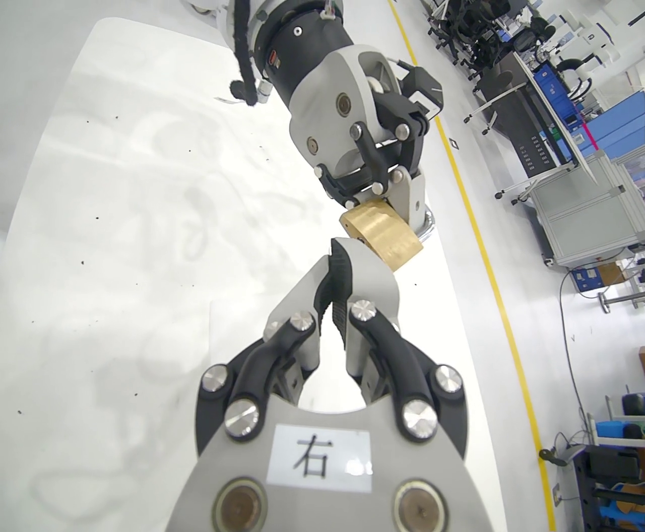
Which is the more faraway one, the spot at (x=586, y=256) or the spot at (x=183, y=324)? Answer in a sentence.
The spot at (x=586, y=256) is more distant.
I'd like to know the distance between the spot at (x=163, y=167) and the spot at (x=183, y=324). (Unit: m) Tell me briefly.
Straight line: 0.19 m.
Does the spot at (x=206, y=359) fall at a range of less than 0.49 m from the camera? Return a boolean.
true
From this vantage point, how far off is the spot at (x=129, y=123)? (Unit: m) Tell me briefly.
Depth: 0.28 m.
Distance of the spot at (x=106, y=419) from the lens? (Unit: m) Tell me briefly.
Depth: 0.19 m.
